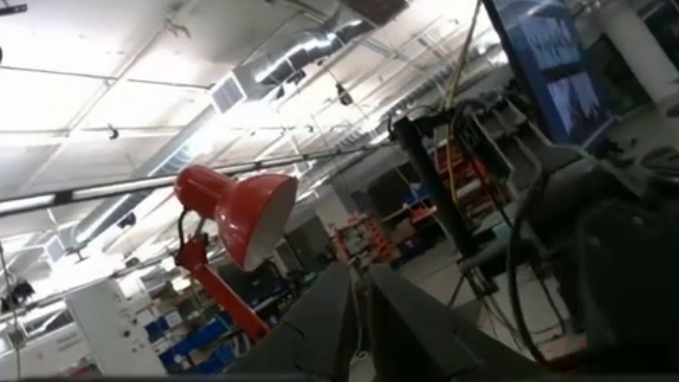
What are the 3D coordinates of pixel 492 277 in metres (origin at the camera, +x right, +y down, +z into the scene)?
(0.384, 0.218, 1.148)

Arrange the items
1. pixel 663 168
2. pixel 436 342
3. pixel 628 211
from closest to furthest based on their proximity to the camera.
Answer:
pixel 436 342 → pixel 628 211 → pixel 663 168

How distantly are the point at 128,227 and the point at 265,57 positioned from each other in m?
2.604

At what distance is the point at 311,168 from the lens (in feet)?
17.116

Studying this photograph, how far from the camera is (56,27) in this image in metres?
2.677

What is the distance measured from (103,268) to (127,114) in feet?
6.532

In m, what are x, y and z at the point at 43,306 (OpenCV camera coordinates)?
(-3.203, 1.246, 4.648)

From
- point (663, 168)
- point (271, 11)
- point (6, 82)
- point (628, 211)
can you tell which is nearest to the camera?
point (628, 211)

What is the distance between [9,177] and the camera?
11.985 feet

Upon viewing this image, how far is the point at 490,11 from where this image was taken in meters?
0.920

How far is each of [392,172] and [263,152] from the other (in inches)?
59.64

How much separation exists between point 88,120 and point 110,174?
3.659 feet

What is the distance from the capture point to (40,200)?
113.19 inches

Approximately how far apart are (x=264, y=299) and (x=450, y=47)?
3664 mm

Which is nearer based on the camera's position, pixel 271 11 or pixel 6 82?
pixel 6 82

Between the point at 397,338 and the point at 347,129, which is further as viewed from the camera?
the point at 347,129

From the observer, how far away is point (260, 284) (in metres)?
4.590

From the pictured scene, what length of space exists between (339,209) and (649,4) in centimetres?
364.4

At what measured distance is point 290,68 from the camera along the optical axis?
13.734 feet

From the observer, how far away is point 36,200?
2.849m

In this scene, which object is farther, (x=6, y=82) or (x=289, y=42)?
(x=289, y=42)

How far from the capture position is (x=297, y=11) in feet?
13.253

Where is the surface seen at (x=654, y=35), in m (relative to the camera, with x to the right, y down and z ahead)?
(3.012, -1.487, 4.466)
